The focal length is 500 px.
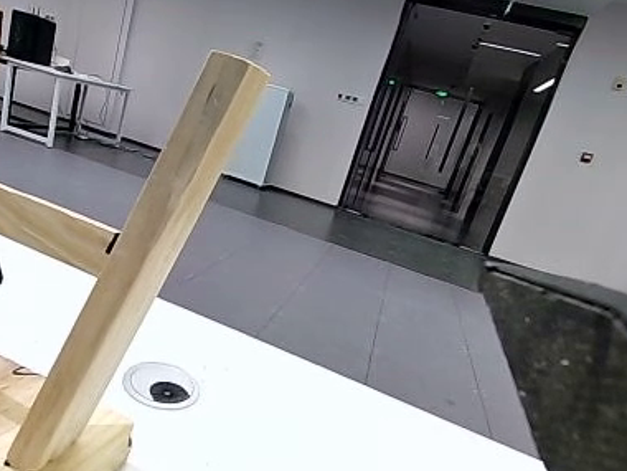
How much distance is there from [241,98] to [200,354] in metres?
0.28

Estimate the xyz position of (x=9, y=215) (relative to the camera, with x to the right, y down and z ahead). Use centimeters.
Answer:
(-15.6, -1.0, 23.9)

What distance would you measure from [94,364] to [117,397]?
0.13 meters

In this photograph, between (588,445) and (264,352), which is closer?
(588,445)

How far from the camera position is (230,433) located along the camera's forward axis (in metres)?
0.34

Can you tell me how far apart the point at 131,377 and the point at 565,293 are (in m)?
0.34

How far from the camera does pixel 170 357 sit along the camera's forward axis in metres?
0.41

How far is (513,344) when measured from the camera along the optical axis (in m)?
0.09

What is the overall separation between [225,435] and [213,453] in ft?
0.07

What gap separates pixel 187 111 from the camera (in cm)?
20.6

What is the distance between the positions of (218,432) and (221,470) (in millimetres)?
35

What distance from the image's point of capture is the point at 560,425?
7.8 centimetres

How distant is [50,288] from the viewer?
44.5 cm

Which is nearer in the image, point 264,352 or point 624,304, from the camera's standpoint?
point 624,304

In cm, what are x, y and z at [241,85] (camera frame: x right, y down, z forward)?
(-3.0, -6.2, 20.6)

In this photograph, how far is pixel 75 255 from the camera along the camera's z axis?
230 mm

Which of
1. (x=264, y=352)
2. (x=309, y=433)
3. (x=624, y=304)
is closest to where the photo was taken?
(x=624, y=304)

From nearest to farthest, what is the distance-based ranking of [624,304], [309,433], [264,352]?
[624,304]
[309,433]
[264,352]

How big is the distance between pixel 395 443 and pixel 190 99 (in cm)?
31.4

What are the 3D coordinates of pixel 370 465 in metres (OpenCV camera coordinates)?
(0.039, 0.162, 0.364)

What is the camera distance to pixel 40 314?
396mm

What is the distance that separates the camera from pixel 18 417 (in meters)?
0.26

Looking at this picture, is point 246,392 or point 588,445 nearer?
point 588,445
